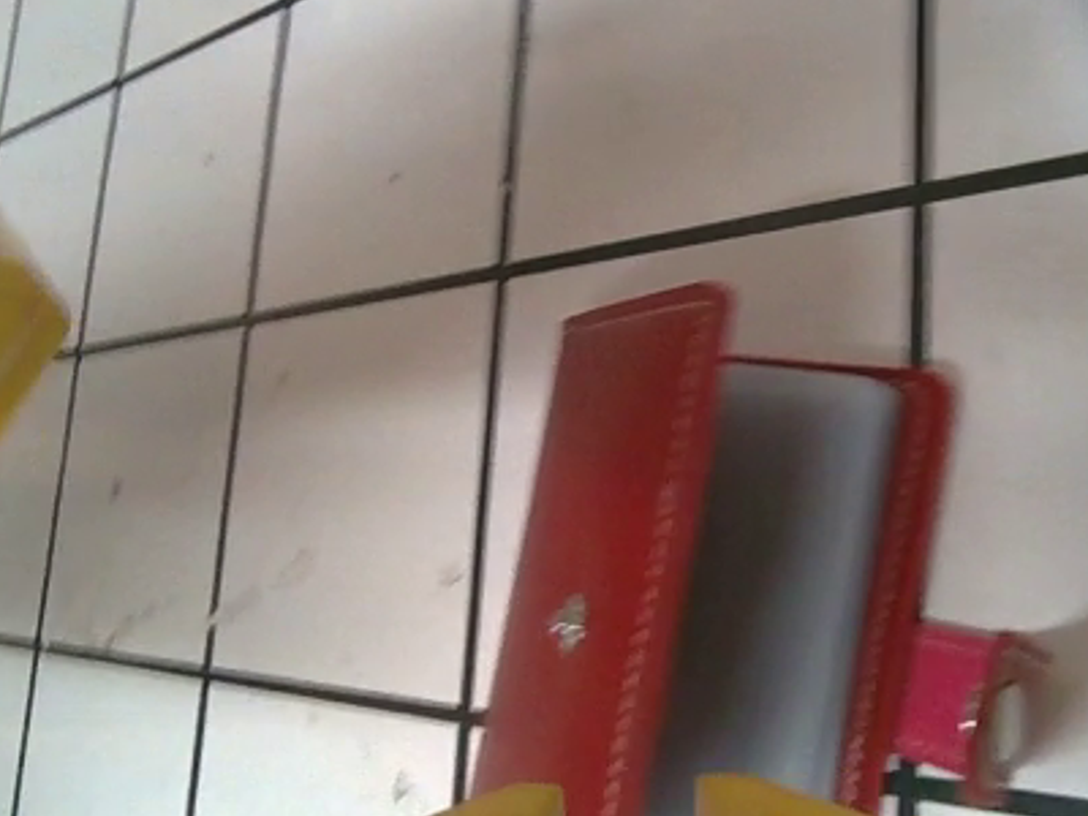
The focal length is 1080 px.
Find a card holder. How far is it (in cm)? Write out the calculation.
Location: (730, 510)
Endpoints: (489, 708), (927, 558)
Span in the image = sqrt((927 - 489)^2 + (708 - 558)^2) = 463 px
True span: about 8.1 cm
Depth = focal length * true span / span in the image = 1080 * 8.1 / 463 = 18.9 cm
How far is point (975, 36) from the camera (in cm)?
18.6
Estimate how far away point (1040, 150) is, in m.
0.175
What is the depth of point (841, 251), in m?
0.195
